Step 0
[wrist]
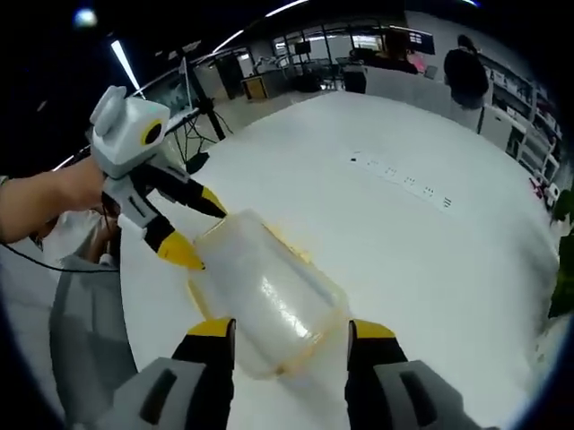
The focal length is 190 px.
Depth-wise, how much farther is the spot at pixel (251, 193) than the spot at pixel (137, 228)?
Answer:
24.0 cm
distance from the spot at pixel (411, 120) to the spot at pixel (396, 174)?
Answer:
36.5 cm
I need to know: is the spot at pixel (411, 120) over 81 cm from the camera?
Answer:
no
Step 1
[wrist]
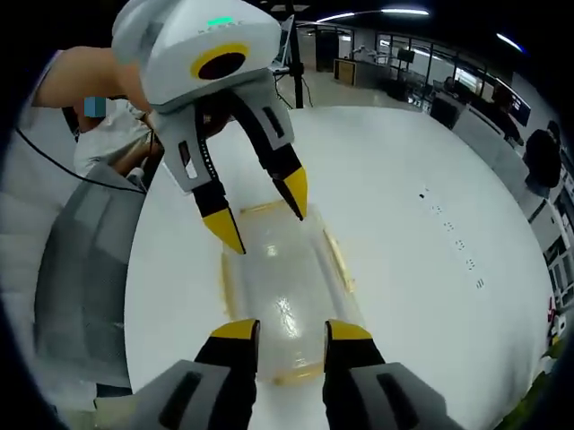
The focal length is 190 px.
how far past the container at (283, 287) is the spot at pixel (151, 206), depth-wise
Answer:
10.9 cm
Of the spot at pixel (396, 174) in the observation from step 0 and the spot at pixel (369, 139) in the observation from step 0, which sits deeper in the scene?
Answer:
the spot at pixel (369, 139) in the observation from step 0
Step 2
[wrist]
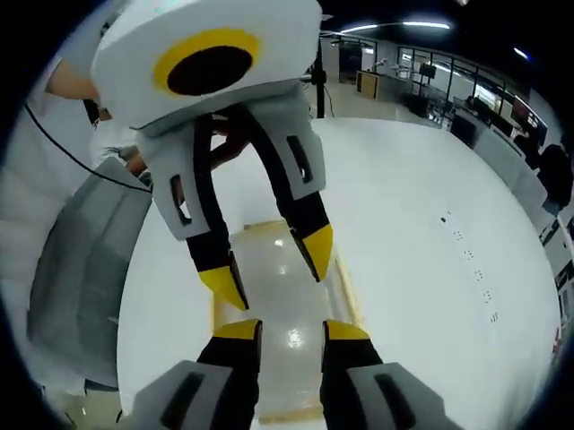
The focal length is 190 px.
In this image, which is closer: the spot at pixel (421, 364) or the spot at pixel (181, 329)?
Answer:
the spot at pixel (421, 364)
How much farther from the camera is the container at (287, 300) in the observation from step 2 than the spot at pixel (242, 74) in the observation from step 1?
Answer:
12.7 cm
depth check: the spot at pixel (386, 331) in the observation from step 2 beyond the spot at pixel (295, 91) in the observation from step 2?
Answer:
yes
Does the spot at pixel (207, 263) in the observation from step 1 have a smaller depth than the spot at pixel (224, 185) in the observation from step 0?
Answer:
yes
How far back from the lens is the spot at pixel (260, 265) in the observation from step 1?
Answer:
25.3 cm
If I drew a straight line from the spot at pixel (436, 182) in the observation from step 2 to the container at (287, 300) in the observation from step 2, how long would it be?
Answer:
41.3 cm
